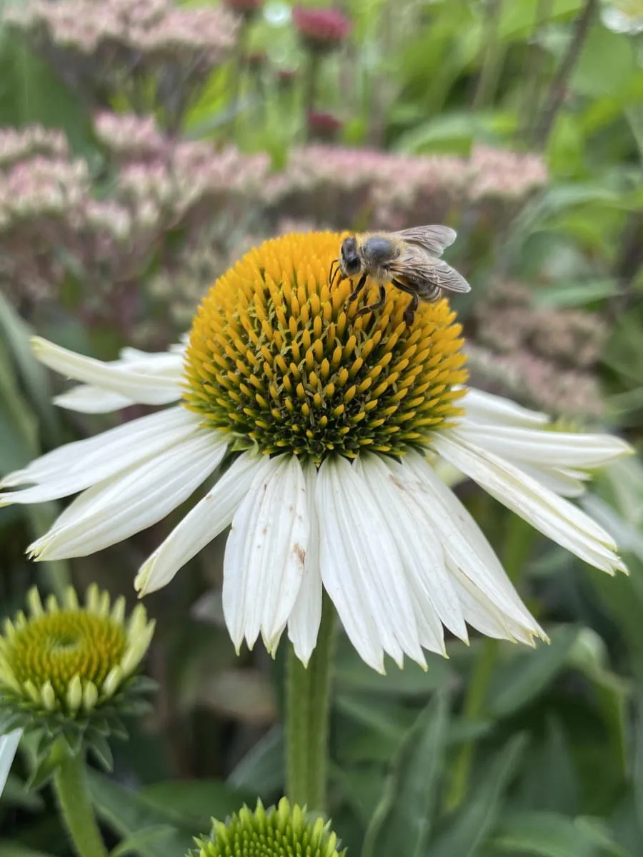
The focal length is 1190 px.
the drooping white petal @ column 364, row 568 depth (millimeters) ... 121
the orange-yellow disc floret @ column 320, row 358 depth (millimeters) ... 132
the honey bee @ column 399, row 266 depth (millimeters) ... 131
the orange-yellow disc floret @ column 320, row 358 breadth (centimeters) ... 3.1
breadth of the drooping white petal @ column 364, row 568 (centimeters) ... 0.8
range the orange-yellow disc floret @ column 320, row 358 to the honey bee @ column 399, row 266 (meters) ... 0.013
